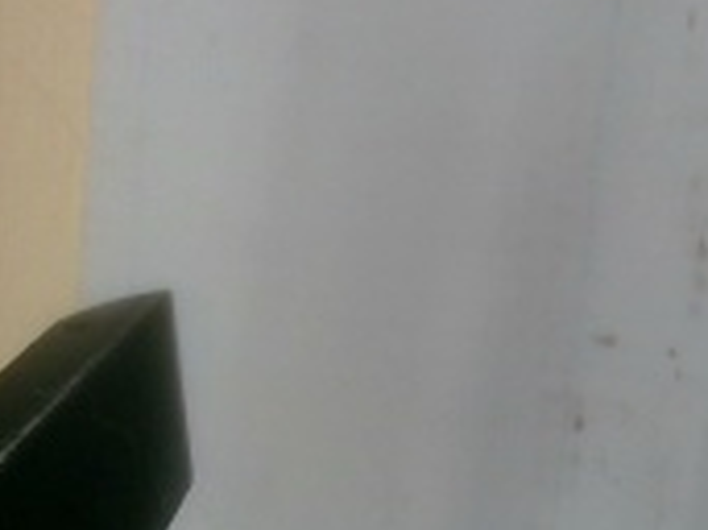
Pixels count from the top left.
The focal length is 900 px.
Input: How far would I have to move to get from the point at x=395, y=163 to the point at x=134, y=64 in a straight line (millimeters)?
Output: Around 115 millimetres
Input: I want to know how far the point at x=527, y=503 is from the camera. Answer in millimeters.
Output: Around 320 millimetres
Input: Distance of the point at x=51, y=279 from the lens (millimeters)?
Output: Around 409 millimetres
